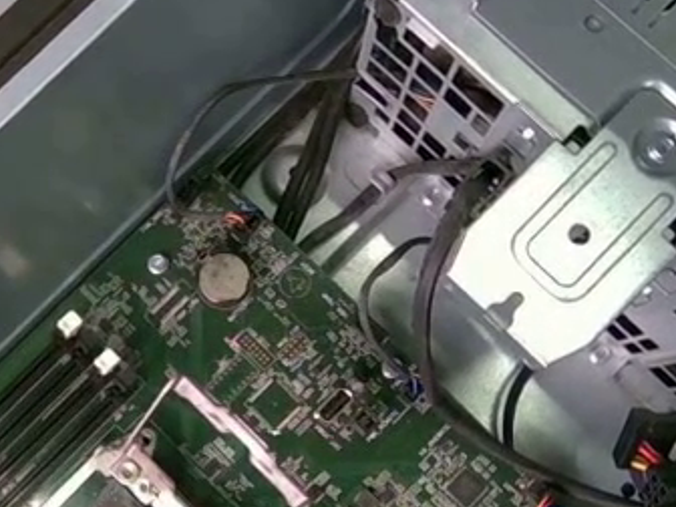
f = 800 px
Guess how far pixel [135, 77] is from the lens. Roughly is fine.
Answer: 22 cm
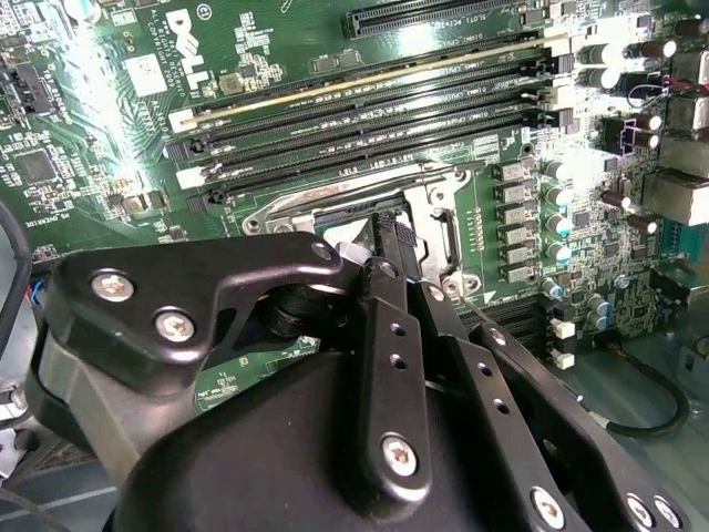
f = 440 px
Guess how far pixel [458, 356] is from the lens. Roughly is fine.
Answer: 10 cm
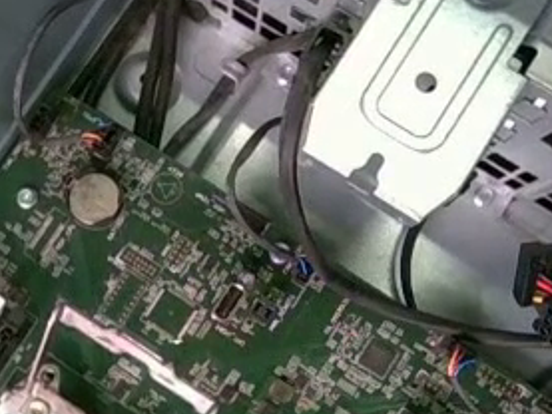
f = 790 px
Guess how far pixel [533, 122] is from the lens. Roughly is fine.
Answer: 26 cm
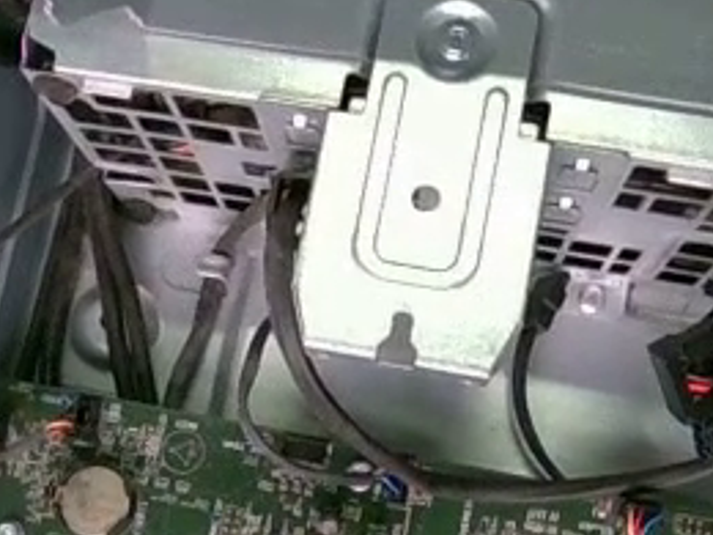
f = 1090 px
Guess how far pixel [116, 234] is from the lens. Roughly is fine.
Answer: 27 cm
